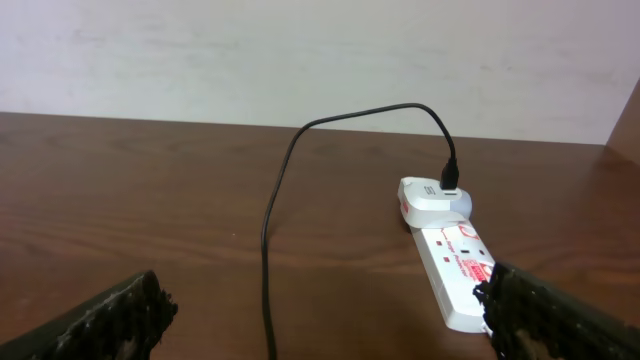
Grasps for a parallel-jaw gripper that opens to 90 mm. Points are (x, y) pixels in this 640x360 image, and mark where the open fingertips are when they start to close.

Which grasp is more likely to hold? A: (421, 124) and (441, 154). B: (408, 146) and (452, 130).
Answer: A

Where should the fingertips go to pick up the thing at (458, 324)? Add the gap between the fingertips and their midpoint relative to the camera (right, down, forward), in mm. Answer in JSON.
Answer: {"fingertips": [[398, 219], [475, 213]], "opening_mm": 90, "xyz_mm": [130, 40, 347]}

